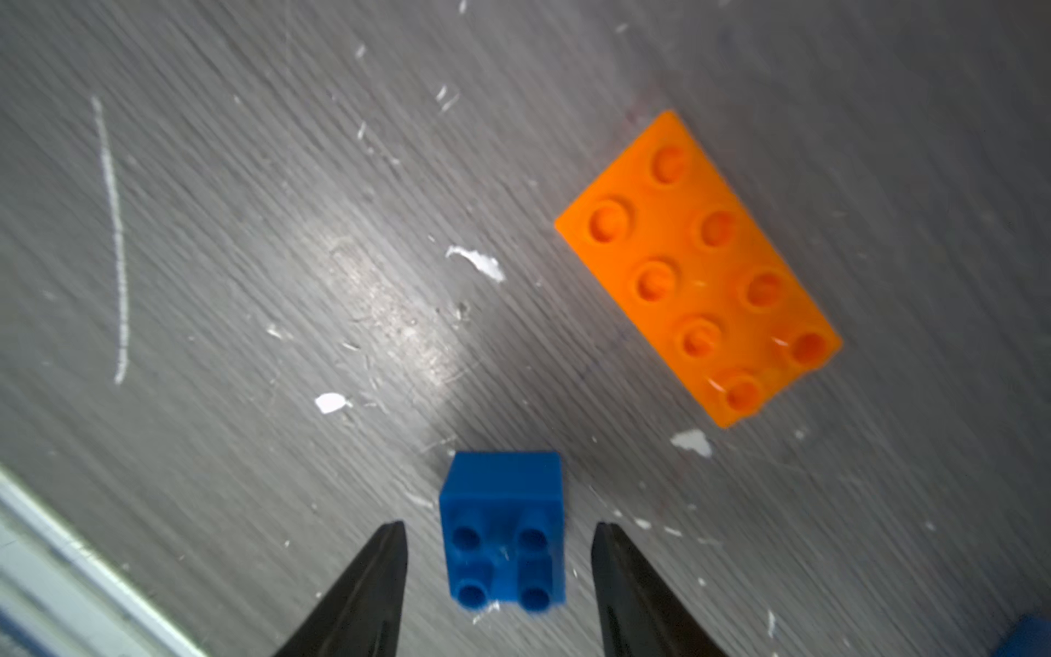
<question>Longest side of the orange brick located at <699, 267> — how long?</question>
<answer>around 2.3 inches</answer>
<question>What's the minimum gripper opening that fits around the blue brick located at <502, 535>?</question>
<answer>Approximately 1.2 inches.</answer>
